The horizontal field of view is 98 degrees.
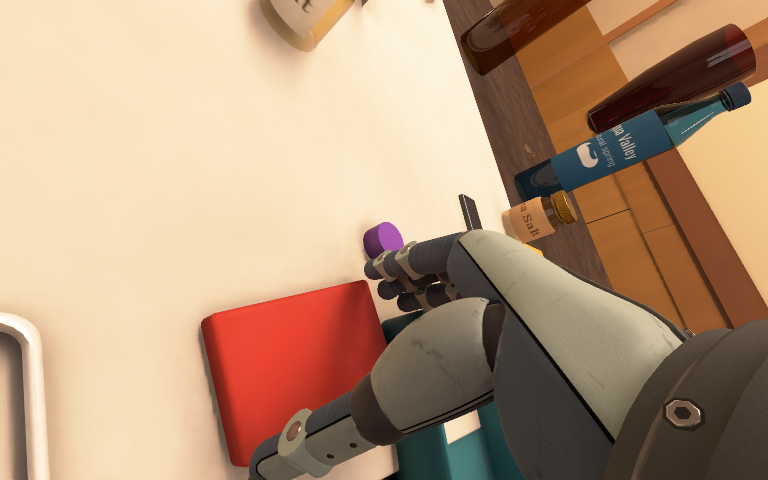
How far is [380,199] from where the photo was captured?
25.5cm

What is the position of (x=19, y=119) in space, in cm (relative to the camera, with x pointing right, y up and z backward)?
(-12.1, 4.0, -11.1)

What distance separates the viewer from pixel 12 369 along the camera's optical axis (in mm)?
91

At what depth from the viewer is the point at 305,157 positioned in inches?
8.22

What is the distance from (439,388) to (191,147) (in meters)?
0.149

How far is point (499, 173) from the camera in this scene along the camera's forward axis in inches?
21.44

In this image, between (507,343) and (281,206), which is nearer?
(507,343)

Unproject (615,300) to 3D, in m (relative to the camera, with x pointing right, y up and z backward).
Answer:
(0.047, -0.012, -0.067)

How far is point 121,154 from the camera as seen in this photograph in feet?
0.427

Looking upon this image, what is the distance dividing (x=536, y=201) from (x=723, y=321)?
173.3 cm

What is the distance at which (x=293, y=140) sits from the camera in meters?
0.206

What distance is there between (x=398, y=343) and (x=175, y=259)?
99 mm

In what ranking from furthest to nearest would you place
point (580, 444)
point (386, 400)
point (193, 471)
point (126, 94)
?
point (126, 94)
point (193, 471)
point (386, 400)
point (580, 444)

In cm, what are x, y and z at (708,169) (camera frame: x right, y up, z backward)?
(155.3, 33.7, -159.3)

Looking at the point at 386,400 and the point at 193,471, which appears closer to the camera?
the point at 386,400

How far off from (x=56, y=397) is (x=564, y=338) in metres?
0.133

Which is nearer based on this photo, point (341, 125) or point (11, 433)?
point (11, 433)

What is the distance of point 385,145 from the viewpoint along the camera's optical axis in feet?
0.956

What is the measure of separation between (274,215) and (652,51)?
2.606 metres

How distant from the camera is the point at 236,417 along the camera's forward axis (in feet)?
0.390

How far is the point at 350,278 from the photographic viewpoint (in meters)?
0.200

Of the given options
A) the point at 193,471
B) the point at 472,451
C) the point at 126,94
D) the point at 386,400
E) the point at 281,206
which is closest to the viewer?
the point at 386,400
